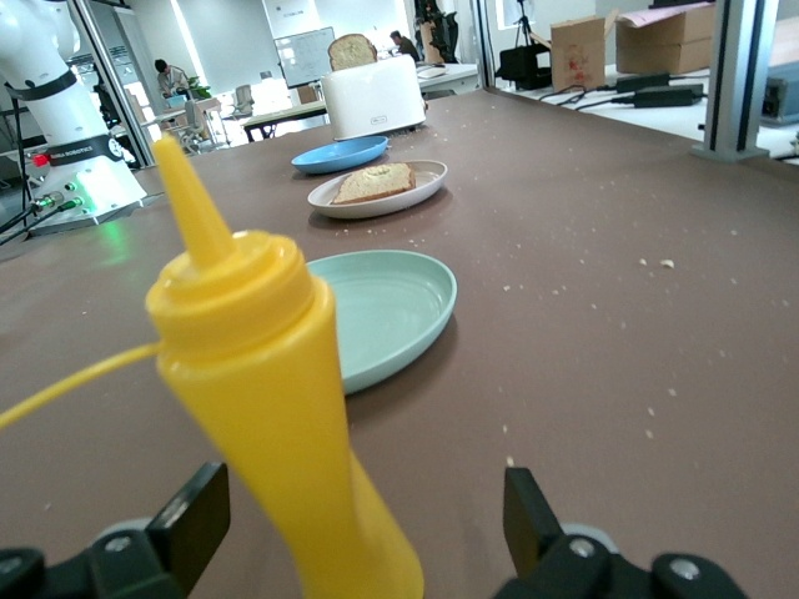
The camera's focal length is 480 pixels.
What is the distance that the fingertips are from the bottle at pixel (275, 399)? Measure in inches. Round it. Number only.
3
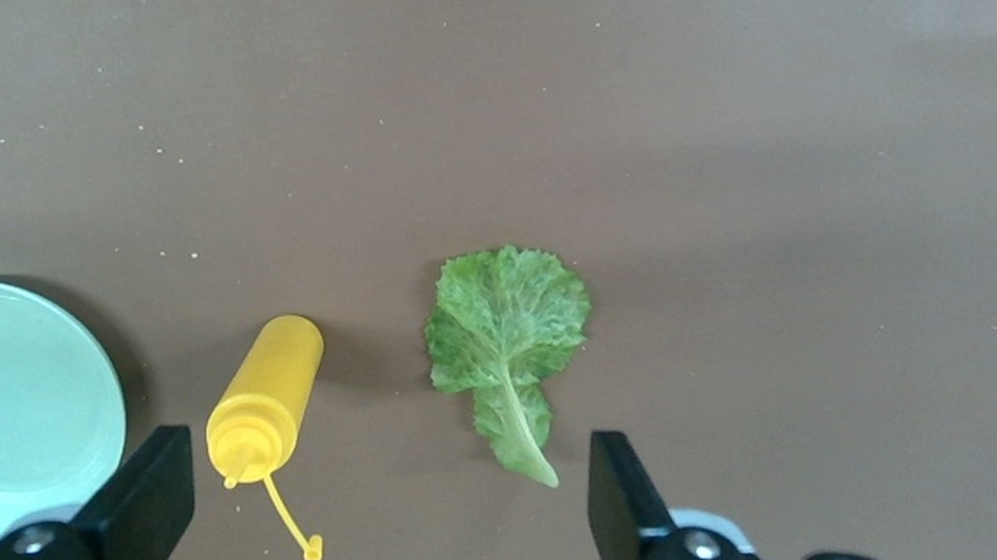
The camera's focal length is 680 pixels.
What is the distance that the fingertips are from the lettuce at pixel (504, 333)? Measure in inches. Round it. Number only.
13
